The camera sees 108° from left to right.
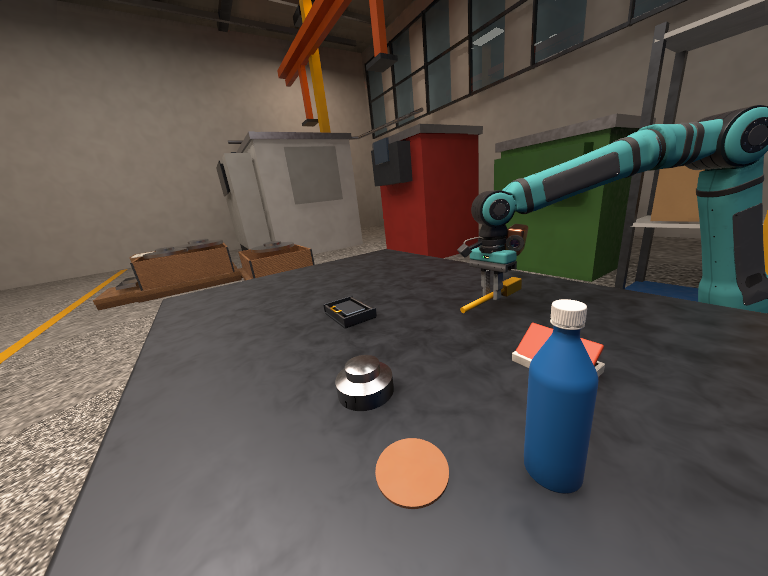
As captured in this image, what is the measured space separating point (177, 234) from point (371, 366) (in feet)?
33.82

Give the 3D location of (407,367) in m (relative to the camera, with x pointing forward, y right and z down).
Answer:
(0.555, 0.046, 0.157)

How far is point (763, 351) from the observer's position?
0.49m

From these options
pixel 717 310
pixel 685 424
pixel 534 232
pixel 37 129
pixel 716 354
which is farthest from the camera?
pixel 37 129

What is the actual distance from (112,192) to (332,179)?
240.99 inches

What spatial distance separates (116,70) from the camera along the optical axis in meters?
7.14

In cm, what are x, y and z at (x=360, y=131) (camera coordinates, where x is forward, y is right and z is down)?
(1089.1, -91.2, -607.3)

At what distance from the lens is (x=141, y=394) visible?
0.57 meters

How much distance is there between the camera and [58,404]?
2036 millimetres

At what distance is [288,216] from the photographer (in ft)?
21.00

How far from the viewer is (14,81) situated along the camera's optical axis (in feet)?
20.79

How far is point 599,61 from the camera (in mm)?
4885

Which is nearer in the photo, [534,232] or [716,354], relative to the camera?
[716,354]

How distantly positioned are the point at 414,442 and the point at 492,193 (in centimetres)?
54.6

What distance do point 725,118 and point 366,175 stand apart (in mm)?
11670

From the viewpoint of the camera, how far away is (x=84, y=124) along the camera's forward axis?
276.93 inches

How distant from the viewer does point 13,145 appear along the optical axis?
651.3 centimetres

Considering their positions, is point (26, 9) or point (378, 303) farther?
point (26, 9)

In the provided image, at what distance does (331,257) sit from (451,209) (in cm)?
279.9

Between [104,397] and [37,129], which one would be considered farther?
[37,129]

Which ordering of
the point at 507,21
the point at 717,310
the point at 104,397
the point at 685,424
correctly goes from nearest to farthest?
1. the point at 685,424
2. the point at 717,310
3. the point at 104,397
4. the point at 507,21

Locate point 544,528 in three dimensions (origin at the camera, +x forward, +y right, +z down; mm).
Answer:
(276, 158, 236)

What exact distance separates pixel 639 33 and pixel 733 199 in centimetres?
621.5
